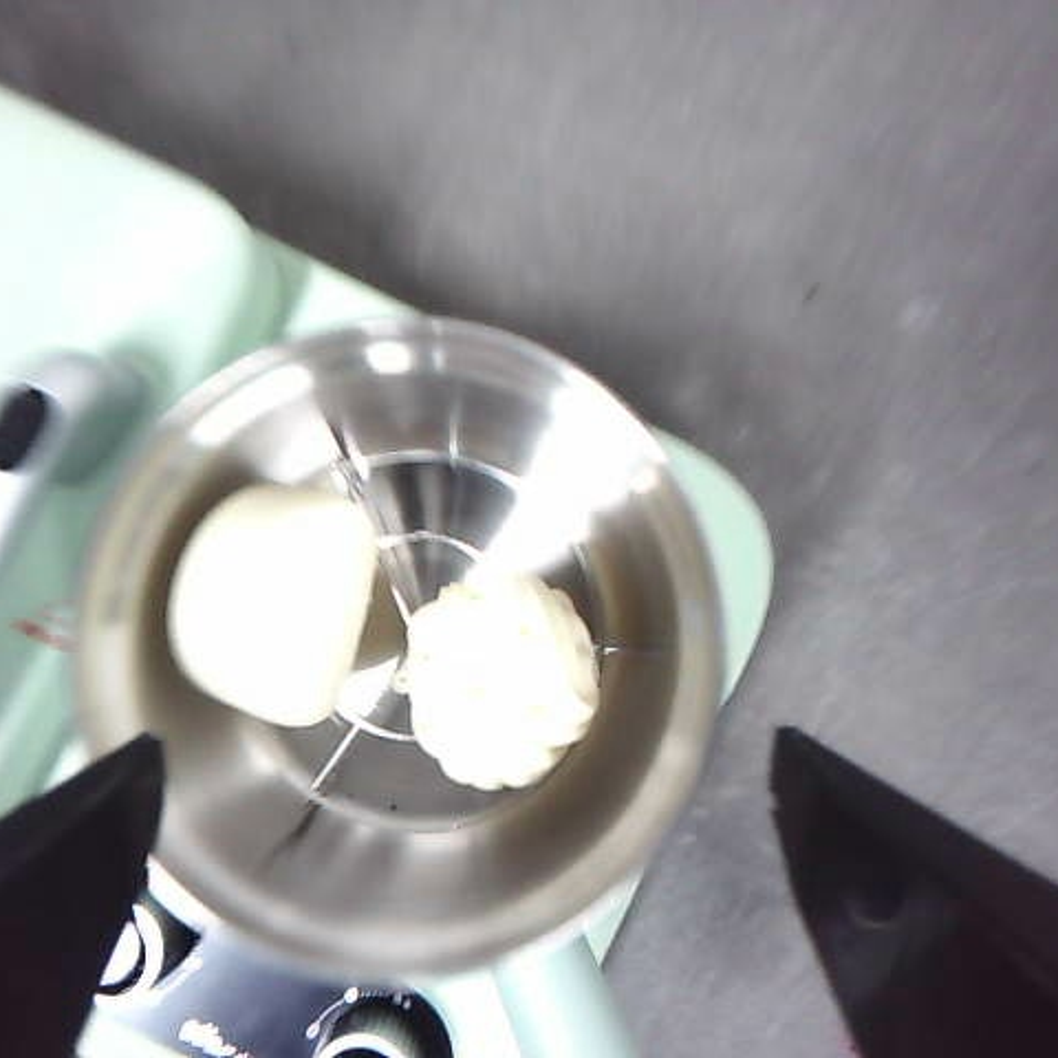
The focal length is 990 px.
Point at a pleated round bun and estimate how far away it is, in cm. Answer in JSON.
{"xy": [503, 682], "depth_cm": 25.0}
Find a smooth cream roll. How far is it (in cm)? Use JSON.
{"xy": [272, 605], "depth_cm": 25.5}
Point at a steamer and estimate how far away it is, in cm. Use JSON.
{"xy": [406, 651], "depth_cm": 28.0}
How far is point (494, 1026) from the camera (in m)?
0.309
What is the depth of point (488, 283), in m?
0.386
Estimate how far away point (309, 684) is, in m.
0.264
